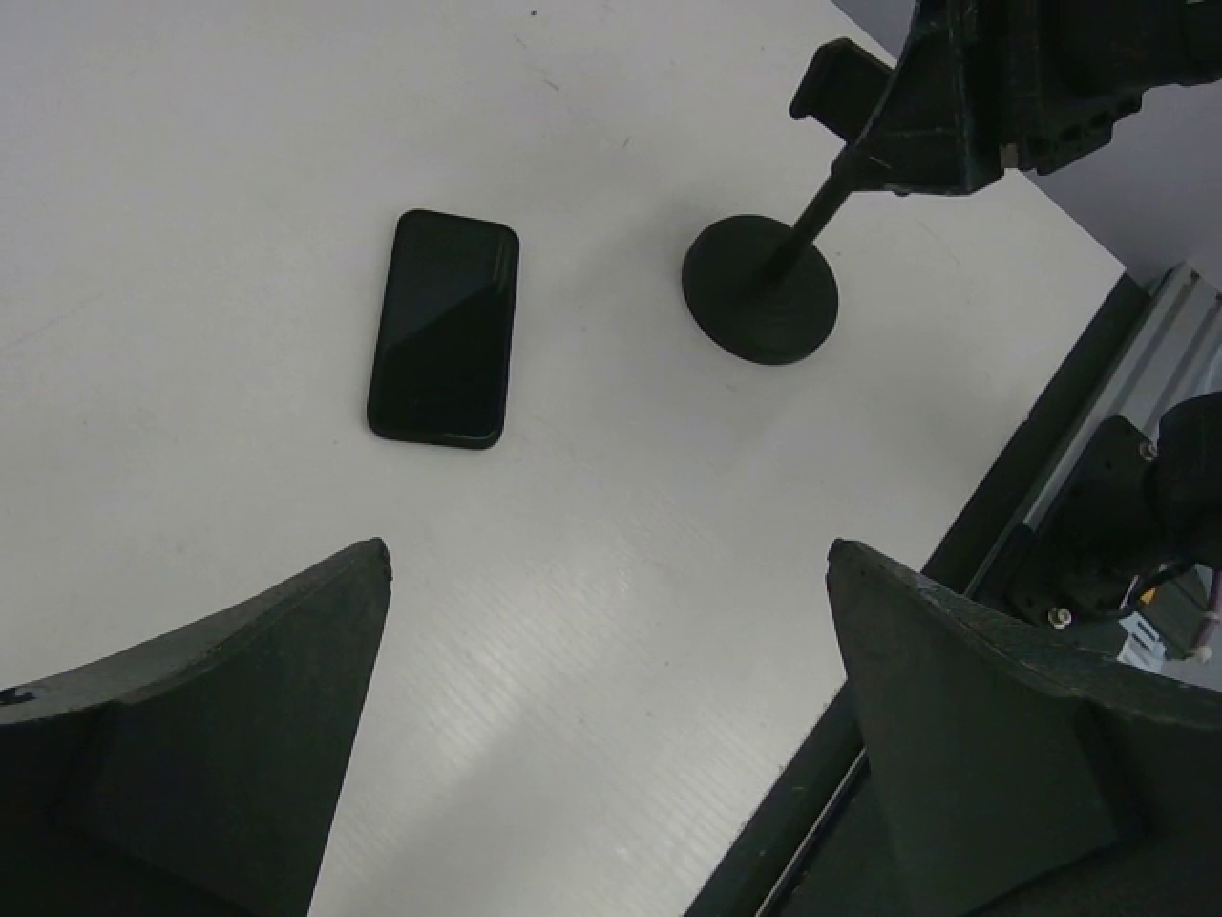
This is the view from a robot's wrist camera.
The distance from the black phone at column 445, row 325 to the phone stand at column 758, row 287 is 20.7 centimeters.
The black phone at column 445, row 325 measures 7.4 centimeters across.
